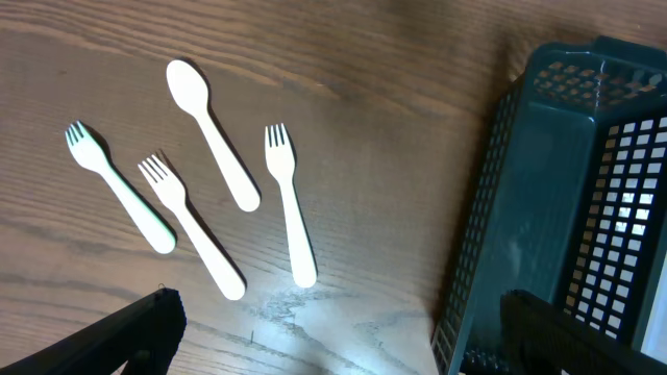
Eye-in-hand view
Would turning the camera left reduce the error in centring the white plastic fork at column 165, row 182?

yes

Suppose a haze effect is added that grows stronger toward the top of the picture; which of the white plastic fork at column 165, row 182 or the white spoon at column 189, row 88 looks hazier?

the white spoon

Turning the photo upside down by flipping it top to bottom, on which side would the white plastic fork at column 165, row 182 appear, right or left?

left

